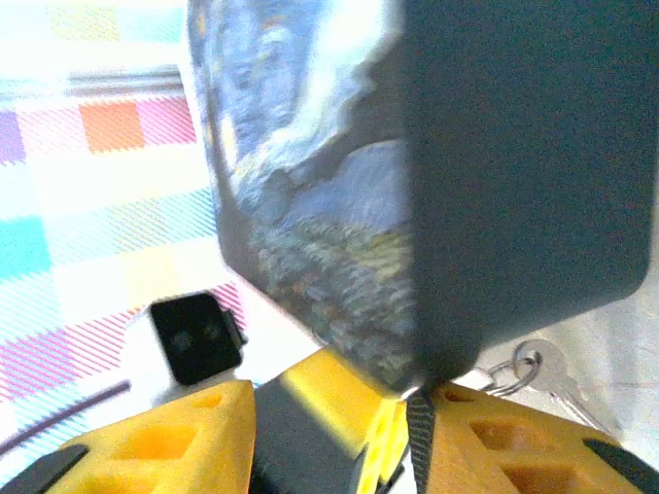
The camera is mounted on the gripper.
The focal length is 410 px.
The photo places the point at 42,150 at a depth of 637 millimetres.
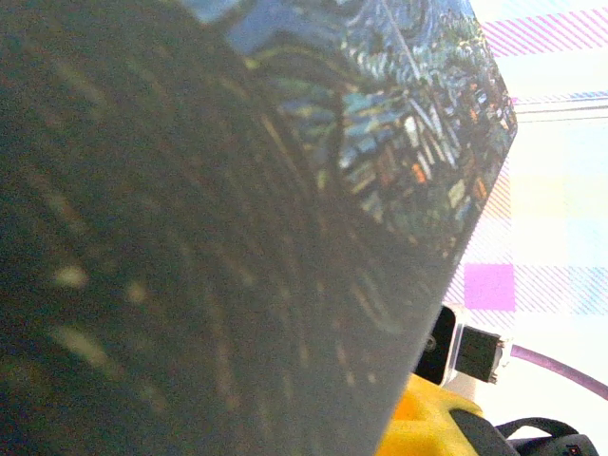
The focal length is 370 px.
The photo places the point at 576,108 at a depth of 703 millimetres.
